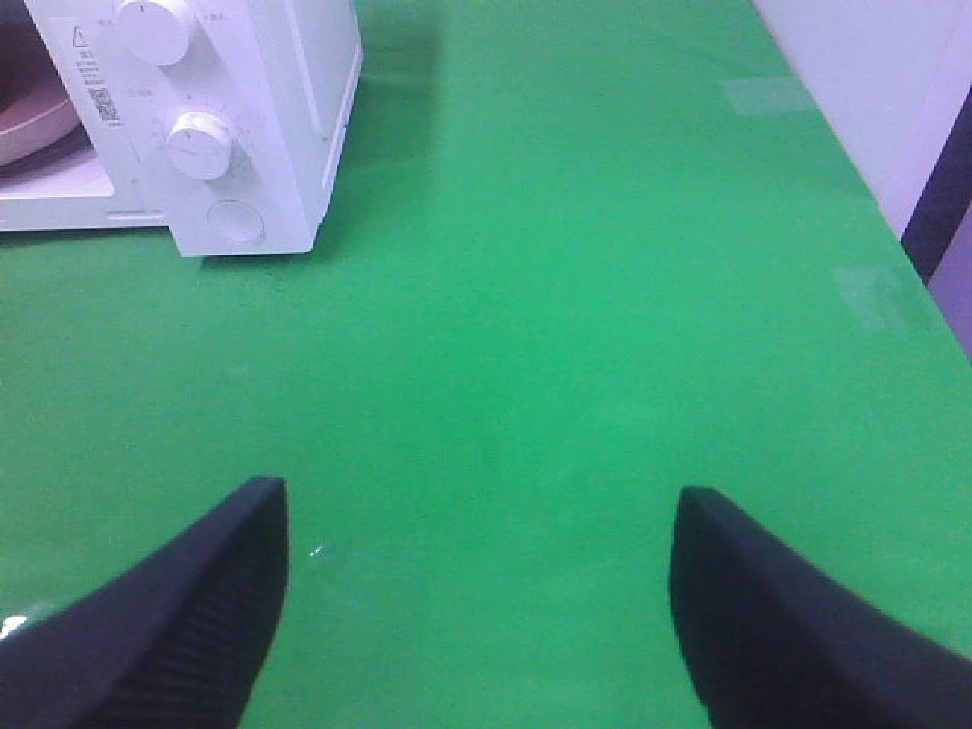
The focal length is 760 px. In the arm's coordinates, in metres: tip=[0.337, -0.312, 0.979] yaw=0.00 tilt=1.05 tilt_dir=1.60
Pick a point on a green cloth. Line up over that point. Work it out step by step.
Green cloth: at (608, 304)
Going straight down, the gripper lands: below the image
Offset right in the image ≈ 0.074 m
Offset up in the image ≈ 0.275 m
Image right, in the arm's axes = (cos(yaw), sin(yaw)) = (cos(0.00), sin(0.00)) = (1.000, 0.000)
Image up, in the arm's axes = (-sin(yaw), cos(yaw)) = (0.000, 1.000)
Move = offset right · image right + offset up · image up = 0.074 · (1.000, 0.000) + 0.275 · (0.000, 1.000) = (0.074, 0.275) m
Target = tip + move = (0.337, -0.312) + (0.074, 0.275) = (0.411, -0.037) m
Distance to move = √(0.074² + 0.275²) = 0.285 m
Lined up before moving (within 0.02 m)? 0.285 ≥ 0.02, so no
